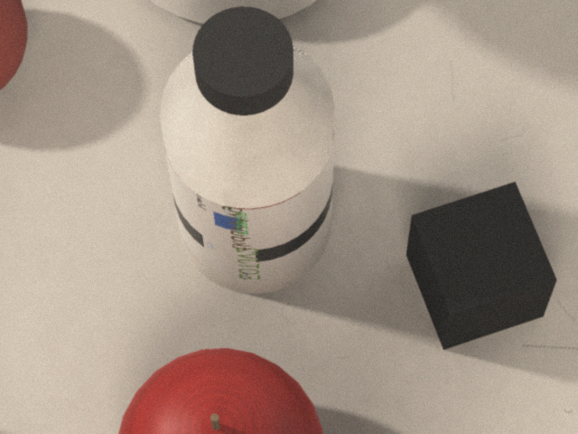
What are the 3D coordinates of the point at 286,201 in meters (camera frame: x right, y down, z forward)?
(-0.001, -0.005, 0.583)

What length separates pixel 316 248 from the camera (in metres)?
0.644

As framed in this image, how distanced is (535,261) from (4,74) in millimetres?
201

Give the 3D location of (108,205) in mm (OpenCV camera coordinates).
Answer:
(-66, -4, 669)

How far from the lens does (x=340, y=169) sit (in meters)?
0.673

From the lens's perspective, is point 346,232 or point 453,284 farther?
point 346,232

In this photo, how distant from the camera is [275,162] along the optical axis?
0.563m

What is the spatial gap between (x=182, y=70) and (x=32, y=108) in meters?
0.128

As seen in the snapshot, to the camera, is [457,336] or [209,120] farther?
[457,336]

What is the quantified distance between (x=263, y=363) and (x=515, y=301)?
0.092 metres

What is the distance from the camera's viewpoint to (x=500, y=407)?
2.094ft

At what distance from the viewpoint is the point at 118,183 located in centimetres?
67.2

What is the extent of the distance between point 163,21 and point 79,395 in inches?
5.93

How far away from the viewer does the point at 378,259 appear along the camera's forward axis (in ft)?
2.165

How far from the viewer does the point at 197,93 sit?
0.556 metres

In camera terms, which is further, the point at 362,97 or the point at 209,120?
the point at 362,97

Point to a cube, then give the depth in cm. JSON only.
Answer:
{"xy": [480, 265], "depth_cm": 61.8}

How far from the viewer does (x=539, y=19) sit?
2.283ft
